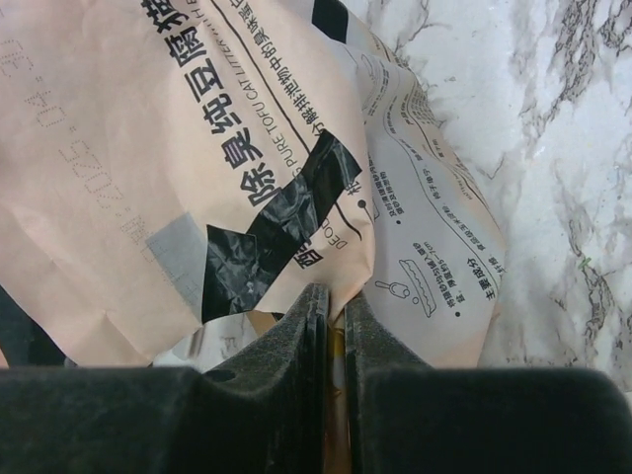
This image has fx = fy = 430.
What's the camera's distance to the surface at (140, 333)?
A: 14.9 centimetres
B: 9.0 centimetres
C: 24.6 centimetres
A
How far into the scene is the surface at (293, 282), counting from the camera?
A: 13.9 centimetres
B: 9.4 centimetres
A
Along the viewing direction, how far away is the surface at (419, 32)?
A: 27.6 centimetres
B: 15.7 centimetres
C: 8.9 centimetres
A
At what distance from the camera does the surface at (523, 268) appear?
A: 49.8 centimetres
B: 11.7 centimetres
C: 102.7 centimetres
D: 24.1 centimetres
D
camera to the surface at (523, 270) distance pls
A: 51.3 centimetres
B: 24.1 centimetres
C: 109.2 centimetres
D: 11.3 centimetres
B
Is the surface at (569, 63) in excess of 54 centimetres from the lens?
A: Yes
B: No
B
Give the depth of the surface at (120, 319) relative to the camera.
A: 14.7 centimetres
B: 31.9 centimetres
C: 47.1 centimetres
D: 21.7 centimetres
A
